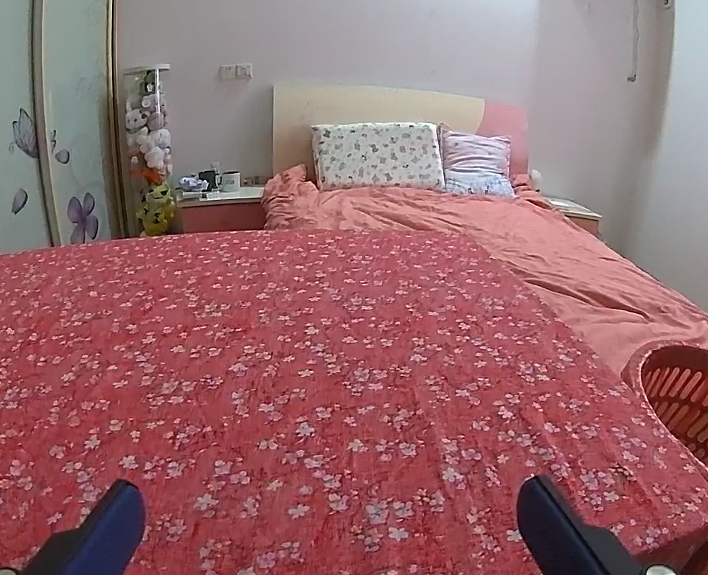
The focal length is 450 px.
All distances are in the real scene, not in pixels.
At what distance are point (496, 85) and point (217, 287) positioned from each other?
2523mm

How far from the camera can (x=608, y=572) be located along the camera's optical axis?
65 millimetres

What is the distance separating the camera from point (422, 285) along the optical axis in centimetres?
50.7

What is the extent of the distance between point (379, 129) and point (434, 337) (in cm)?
204.9

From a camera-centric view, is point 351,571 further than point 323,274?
No

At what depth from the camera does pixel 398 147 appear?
2261 mm

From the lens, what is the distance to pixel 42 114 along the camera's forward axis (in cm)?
133.6

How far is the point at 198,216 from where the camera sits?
2.110m

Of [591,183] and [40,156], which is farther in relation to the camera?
[591,183]

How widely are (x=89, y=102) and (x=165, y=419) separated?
7.016 ft

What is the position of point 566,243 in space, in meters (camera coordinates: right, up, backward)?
(0.859, 0.203, -1.705)

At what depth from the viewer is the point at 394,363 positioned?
356 mm

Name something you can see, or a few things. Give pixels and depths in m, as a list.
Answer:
- red flowered cloth (226,396): 0.302 m

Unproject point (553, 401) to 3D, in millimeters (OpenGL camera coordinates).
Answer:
(155, -83, -319)

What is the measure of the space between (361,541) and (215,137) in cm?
243.1

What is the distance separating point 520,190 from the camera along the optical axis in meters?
2.418

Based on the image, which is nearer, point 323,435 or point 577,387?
point 323,435

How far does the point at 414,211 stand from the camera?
1.919 meters
